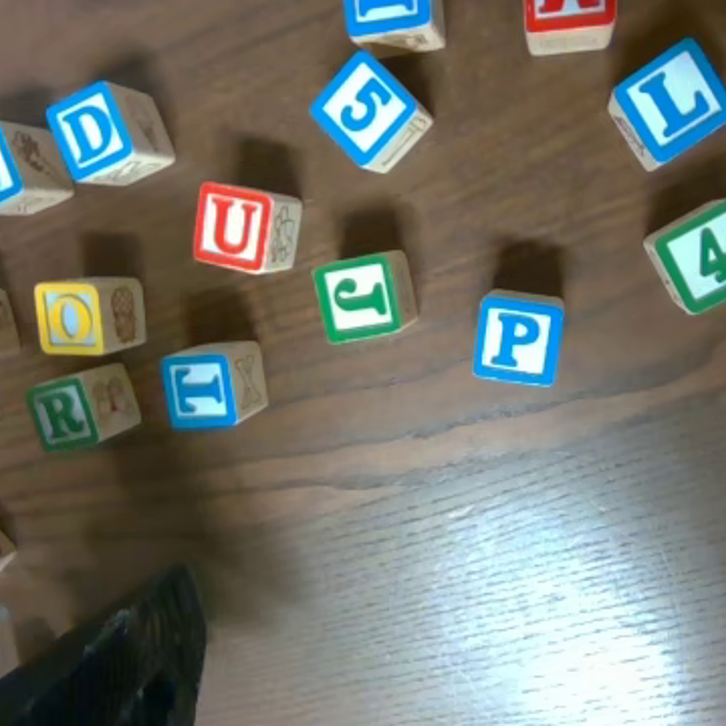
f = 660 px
* **closer_to_gripper the red-faced cube @ (x=249, y=220) vs the yellow-faced cube @ (x=87, y=309):** red-faced cube
